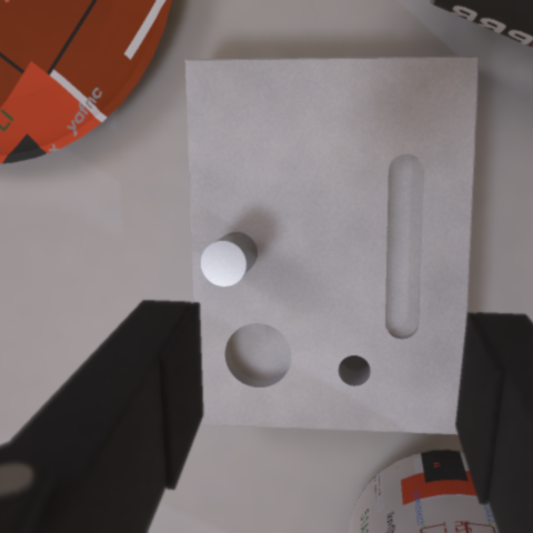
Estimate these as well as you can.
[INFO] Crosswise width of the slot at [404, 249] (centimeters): 1.1
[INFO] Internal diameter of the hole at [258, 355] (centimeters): 2.3
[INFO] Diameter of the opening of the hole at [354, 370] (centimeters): 1.1
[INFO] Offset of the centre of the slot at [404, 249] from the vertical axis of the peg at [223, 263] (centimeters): 5.5
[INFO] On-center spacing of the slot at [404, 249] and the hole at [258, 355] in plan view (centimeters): 6.1
